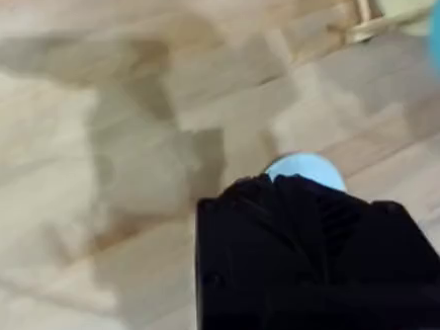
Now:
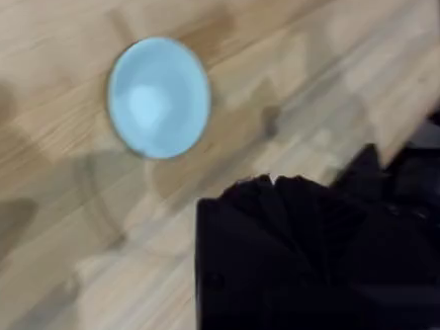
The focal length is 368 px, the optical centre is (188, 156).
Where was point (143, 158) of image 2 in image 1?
hidden
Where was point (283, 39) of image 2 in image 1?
out of view
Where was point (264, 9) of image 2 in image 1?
[425, 114]
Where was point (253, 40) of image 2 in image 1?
[406, 147]
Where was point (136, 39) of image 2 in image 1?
[283, 153]
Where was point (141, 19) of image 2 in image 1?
[291, 135]
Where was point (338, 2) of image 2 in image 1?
out of view
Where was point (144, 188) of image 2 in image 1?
hidden
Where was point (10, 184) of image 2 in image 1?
[163, 272]
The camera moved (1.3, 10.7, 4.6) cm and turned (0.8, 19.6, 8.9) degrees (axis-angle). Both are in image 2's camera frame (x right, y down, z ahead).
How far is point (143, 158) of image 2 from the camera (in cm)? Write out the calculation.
Same point in image 1: hidden, so can't triangulate
Depth by eye ≈ 35.5 cm
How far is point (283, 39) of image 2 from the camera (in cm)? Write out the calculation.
Same point in image 1: out of view, so can't triangulate
Depth by eye ≈ 47.6 cm
